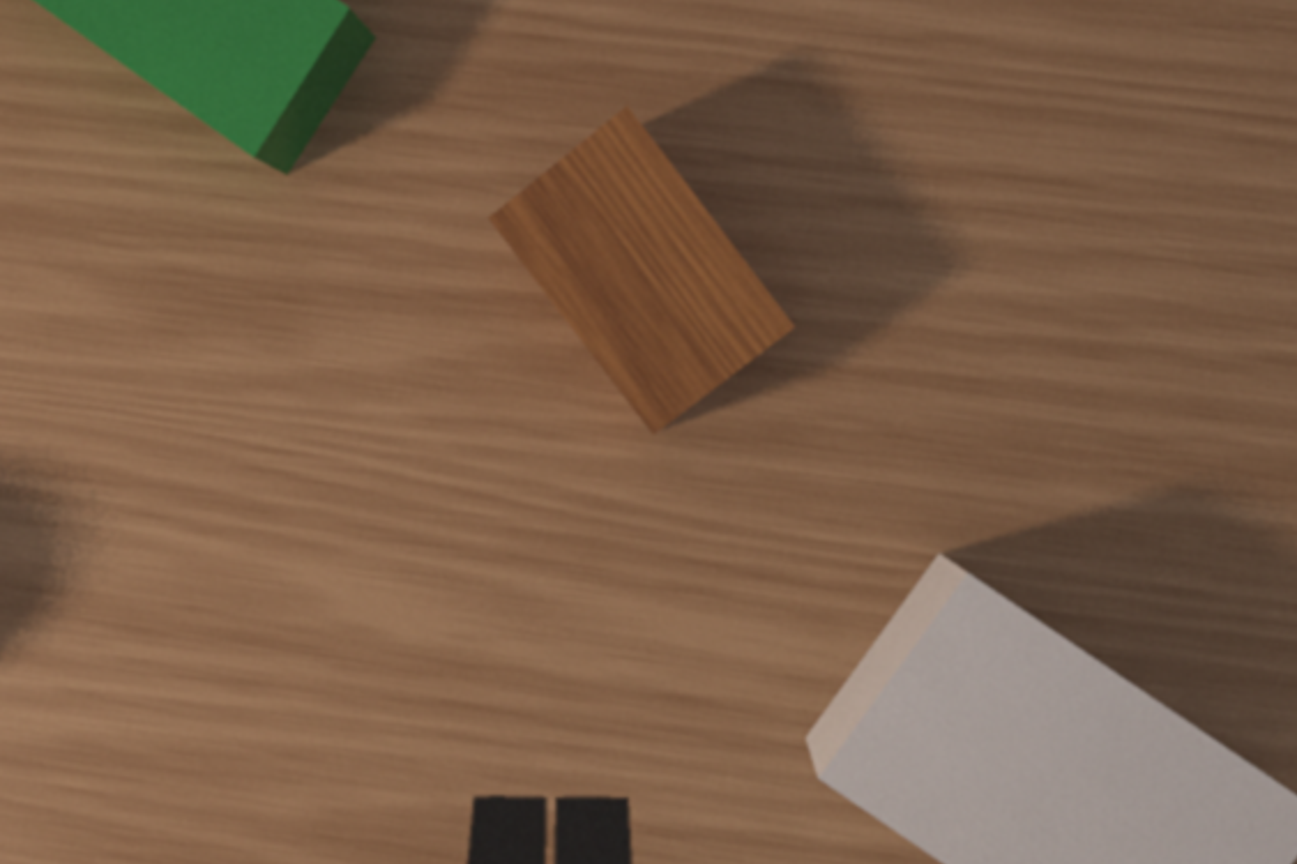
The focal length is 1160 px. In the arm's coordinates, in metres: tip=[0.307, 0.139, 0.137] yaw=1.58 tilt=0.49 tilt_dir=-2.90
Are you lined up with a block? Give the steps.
Block: pixel (641, 270)
Going straight down, the gripper lands at: (618, 647)
Gap right in the picture ≈ 0.003 m
Gap up in the picture ≈ 0.067 m
Picture right, in the arm's axes = (cos(yaw), sin(yaw)) = (cos(1.58), sin(1.58)) = (-0.009, 1.000)
Picture up, in the arm's axes = (-sin(yaw), cos(yaw)) = (-1.000, -0.009)
Move = gap right × picture right + gap up × picture up = 0.003 × (-0.009, 1.000) + 0.067 × (-1.000, -0.009) = (-0.067, 0.002) m
New position = tip + move = (0.307, 0.139) + (-0.067, 0.002) = (0.240, 0.141) m
Distance to move = √((-0.067)² + 0.002²) = 0.067 m
Lined up (within 0.02 m)? 0.067 ≥ 0.02, so no
